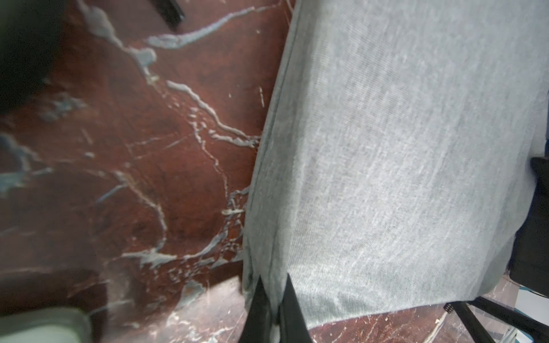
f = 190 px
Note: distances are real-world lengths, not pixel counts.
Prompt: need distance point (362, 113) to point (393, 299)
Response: The distance is about 14.5 cm.

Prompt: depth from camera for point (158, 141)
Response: Looks like 7.6 cm.

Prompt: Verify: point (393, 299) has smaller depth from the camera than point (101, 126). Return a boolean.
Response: false

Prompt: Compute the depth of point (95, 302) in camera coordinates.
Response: Roughly 7.5 cm.

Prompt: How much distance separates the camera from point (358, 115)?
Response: 8.3 cm or so.

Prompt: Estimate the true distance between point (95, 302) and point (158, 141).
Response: Around 6.4 cm.

